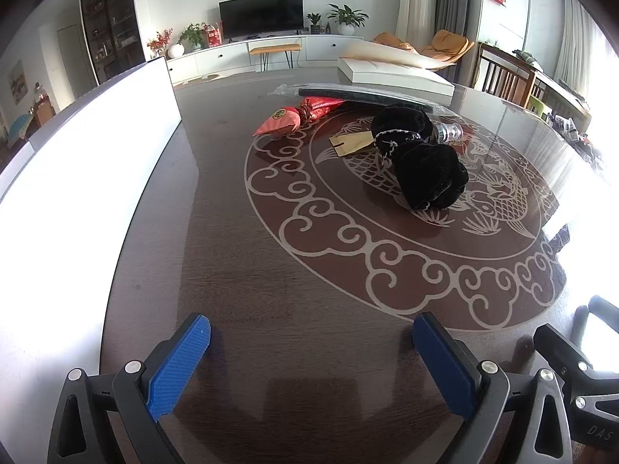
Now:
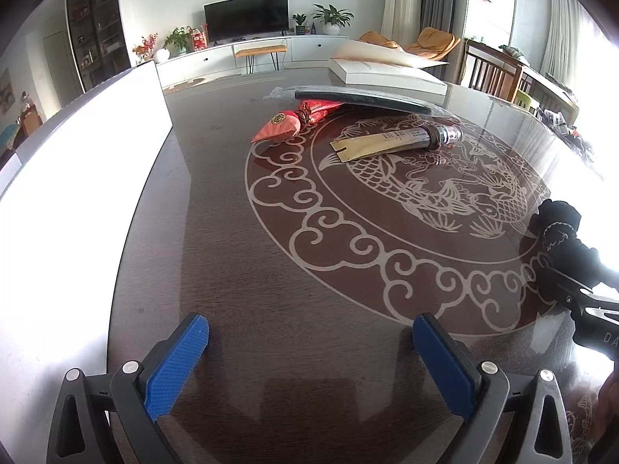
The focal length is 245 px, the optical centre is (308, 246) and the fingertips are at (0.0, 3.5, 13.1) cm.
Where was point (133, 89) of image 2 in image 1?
[144, 83]
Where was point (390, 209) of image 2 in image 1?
[381, 201]
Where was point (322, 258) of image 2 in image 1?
[309, 244]
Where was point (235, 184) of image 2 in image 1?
[234, 175]
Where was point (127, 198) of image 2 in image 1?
[133, 185]
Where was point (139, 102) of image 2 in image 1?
[148, 96]
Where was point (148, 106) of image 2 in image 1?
[157, 100]
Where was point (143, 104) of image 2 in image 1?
[152, 98]
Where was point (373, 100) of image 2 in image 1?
[375, 98]
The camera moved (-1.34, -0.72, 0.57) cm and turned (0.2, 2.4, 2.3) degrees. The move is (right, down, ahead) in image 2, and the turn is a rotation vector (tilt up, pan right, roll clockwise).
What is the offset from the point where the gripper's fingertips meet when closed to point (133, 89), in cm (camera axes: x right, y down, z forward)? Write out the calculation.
Match in image 1: (144, 83)
Lens distortion: too large to triangulate
Estimated depth: about 15.1 cm
Right of the camera: about -16.8 cm
Down from the camera: about -15.0 cm
From the fingertips = (right, down, depth) - fingertips = (-16.8, -15.0, 15.1) - (0.0, 3.5, 13.1) = (-16.8, -18.5, 2.0) cm
If I closed now, would that point be between the fingertips? no
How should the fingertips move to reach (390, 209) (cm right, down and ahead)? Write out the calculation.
Match in image 1: (381, 201)
Lens distortion: small
Corrected for the turn = (381, 201) rotated by (-0.2, -2.4, -2.3) degrees = (368, 200)
Disparity in x = 368 - 390 = -22 px
Pixels from centre = 368 - 308 = 60 px
Depth = (focal length * move right - pixels from centre * move ahead) / disparity = (245 * (-1.34) - 60 * 0.57) / (-22) = (-328.3 - 34.2) / (-22) = -362.5 / (-22) = 16.5 cm
Right of the camera: about 5.7 cm
Down from the camera: about -2.6 cm
From the fingertips = (right, down, depth) - fingertips = (5.7, -2.6, 16.5) - (0.0, 3.5, 13.1) = (5.7, -6.1, 3.4) cm
If I closed now, would that point be between the fingertips? no
